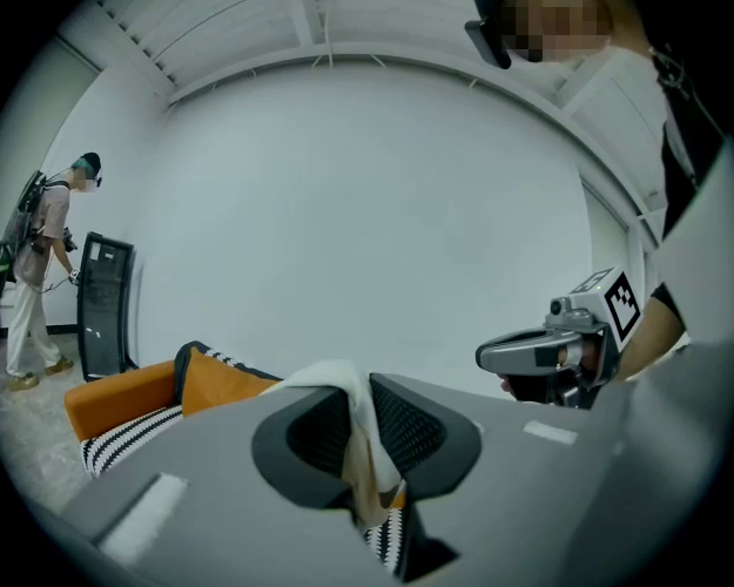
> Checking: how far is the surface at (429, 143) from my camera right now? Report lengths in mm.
705 mm.
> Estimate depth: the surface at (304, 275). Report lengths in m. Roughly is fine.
0.71 m.
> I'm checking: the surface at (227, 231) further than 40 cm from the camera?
Yep.
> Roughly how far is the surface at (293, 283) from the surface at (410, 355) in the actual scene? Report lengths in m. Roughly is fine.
0.57 m.
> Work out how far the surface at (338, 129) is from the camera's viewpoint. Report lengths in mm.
726 mm.
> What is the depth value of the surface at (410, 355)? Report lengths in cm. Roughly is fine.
69 cm.
